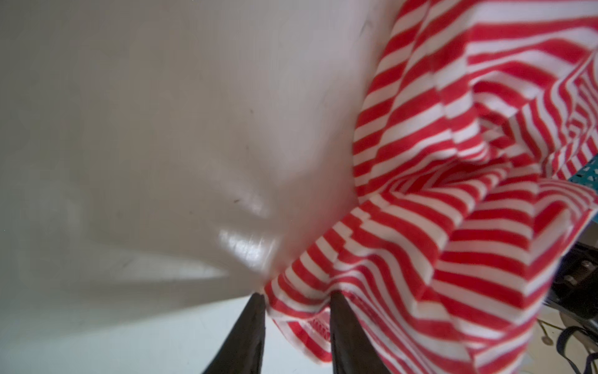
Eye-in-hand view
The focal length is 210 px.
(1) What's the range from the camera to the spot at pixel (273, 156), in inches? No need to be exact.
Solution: 3in
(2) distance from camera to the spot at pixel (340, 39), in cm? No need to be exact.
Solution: 7cm
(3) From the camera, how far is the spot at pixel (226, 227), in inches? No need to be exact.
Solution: 3in
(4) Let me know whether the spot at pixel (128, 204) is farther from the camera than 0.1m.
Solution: nope
